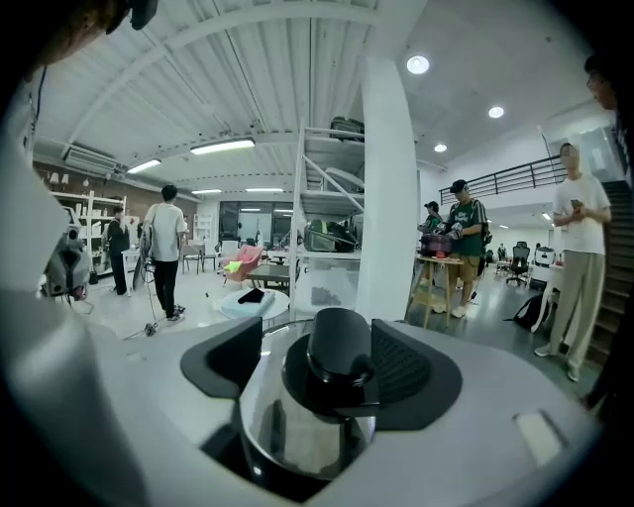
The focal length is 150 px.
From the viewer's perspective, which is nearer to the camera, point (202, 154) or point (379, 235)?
point (379, 235)

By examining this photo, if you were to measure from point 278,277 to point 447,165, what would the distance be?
7880mm

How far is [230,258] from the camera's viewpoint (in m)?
2.94

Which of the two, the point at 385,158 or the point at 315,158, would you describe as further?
the point at 315,158

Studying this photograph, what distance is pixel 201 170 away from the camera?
3.46 metres

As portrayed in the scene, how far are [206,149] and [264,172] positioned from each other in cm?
224.5

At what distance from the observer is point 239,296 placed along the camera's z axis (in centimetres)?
95.0

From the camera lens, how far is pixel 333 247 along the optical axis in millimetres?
1045

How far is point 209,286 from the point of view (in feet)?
8.81

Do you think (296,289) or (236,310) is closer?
(236,310)

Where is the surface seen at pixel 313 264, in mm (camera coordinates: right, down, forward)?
(-31, 122, 1133)

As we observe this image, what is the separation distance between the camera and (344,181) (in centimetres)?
108.5

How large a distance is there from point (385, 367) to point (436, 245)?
1.65 meters

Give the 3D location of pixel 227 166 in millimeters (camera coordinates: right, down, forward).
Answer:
(-2464, -2244, 3434)

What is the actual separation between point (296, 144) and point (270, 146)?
72.9cm

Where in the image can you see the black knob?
(336, 365)

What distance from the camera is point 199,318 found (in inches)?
62.69

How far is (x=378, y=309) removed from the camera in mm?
776
